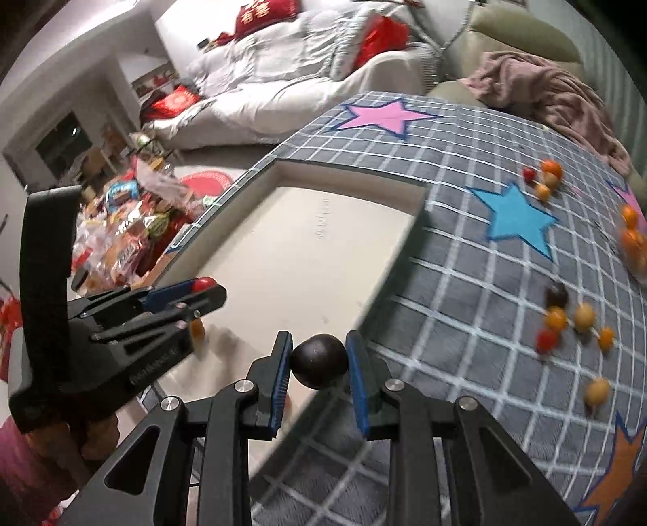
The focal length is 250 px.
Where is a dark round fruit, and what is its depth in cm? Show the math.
Pixel: (320, 360)
Edge pixels: (303, 341), (335, 380)
Size in the image = √((335 − 303)² + (380 − 341)²) = 50 px
Real size ≈ 2.3 cm
Distance from the camera = focal length × real size ÷ size in the image = 250 × 2.3 ÷ 50 = 11.5 cm
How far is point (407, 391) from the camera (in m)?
0.071
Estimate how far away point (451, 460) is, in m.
0.051
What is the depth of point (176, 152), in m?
2.350
